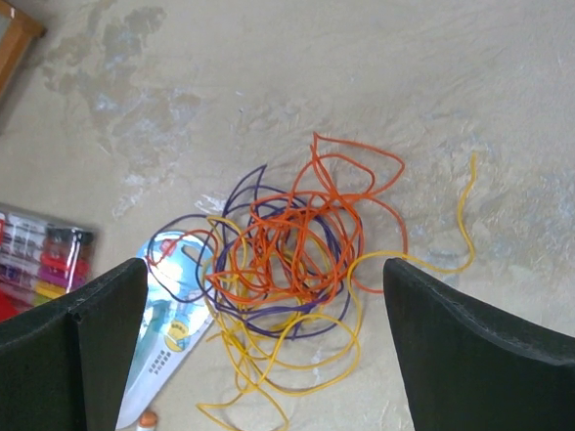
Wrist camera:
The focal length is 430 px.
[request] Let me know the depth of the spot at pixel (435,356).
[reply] 0.10 m.
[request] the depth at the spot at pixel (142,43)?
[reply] 0.34 m.
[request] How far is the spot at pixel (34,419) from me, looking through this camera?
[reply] 0.08 m.
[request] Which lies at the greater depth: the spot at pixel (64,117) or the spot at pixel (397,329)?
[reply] The spot at pixel (64,117).
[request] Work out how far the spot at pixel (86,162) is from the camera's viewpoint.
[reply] 0.35 m.
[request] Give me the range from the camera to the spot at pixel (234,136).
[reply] 0.31 m.
